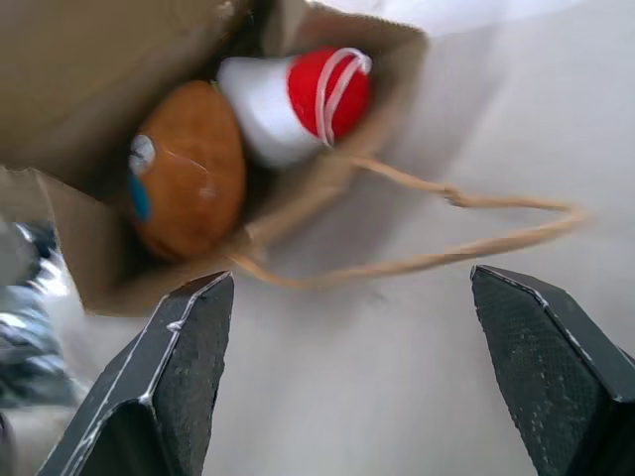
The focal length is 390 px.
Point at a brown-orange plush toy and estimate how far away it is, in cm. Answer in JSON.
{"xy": [186, 178], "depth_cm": 18.6}
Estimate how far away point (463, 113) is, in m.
0.192
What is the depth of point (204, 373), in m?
0.074
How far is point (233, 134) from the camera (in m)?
0.196
